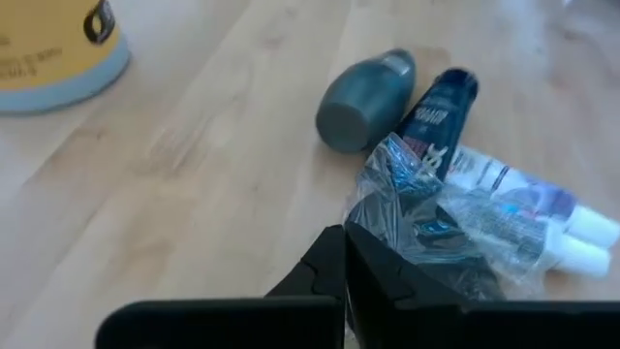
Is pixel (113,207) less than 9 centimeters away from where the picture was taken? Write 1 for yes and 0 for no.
0
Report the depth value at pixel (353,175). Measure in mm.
187 millimeters
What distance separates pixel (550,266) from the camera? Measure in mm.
148 millimeters
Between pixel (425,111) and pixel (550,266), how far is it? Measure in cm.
10.3 centimeters
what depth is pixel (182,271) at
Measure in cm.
14.9 centimeters
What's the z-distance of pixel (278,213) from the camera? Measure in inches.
6.7 inches
